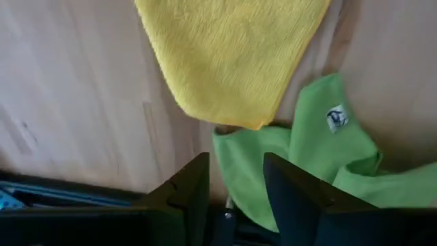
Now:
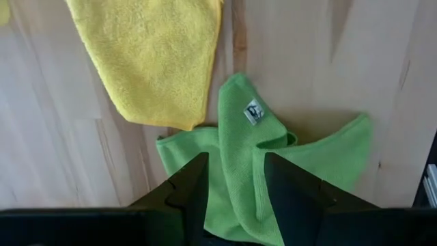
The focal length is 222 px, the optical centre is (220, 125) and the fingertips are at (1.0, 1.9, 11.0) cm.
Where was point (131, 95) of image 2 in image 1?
[194, 86]
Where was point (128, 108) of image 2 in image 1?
[190, 103]
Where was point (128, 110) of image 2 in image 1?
[190, 104]
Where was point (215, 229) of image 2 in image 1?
[260, 221]
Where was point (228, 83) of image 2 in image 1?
[317, 83]
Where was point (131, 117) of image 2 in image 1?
[192, 112]
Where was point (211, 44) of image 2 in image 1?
[307, 33]
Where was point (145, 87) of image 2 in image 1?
[210, 76]
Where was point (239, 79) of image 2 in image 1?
[332, 81]
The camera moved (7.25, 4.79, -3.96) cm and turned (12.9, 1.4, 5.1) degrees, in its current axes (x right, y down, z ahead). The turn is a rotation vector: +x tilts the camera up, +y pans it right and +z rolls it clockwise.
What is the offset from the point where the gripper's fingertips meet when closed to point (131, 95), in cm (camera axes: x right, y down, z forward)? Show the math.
Same point in image 1: (194, 86)
Lens distortion: small
With the camera's turn undone = (194, 86) rotated by (-12.9, -1.4, -5.1) degrees = (188, 139)
Shift in x = 188 - 131 = 57 px
Pixels from centre = 188 - 220 = -32 px
Depth = (focal length * move right - pixels from centre * move ahead) / shift = (222 * 7.25 - (-32) * (-3.96)) / 57 = (1609.5 - 126.72) / 57 = 1482.78 / 57 = 26.0 cm
Right of the camera = (x - centre x) * depth / focal length = (131 - 220) * 26.0 / 222 = -10.4 cm
Down from the camera = (y - centre y) * depth / focal length = (95 - 125) * 26.0 / 222 = -3.5 cm
From the fingertips = (right, down, depth) - fingertips = (-10.4, -3.5, 26.0) - (1.0, 1.9, 11.0) = (-11.4, -5.4, 15.0) cm
Is that point where the fingertips would close? no
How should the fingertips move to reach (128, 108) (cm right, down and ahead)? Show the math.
Same point in image 1: (190, 103)
Lens distortion: small
With the camera's turn undone = (190, 103) rotated by (-12.9, -1.4, -5.1) degrees = (185, 156)
Shift in x = 185 - 128 = 57 px
Pixels from centre = 185 - 220 = -35 px
Depth = (focal length * move right - pixels from centre * move ahead) / shift = (222 * 7.25 - (-35) * (-3.96)) / 57 = (1609.5 - 138.6) / 57 = 1470.9 / 57 = 25.8 cm
Right of the camera = (x - centre x) * depth / focal length = (128 - 220) * 25.8 / 222 = -10.7 cm
Down from the camera = (y - centre y) * depth / focal length = (108 - 125) * 25.8 / 222 = -2.0 cm
From the fingertips = (right, down, depth) - fingertips = (-10.7, -2.0, 25.8) - (1.0, 1.9, 11.0) = (-11.7, -3.9, 14.8) cm
Is that point where the fingertips would close? no
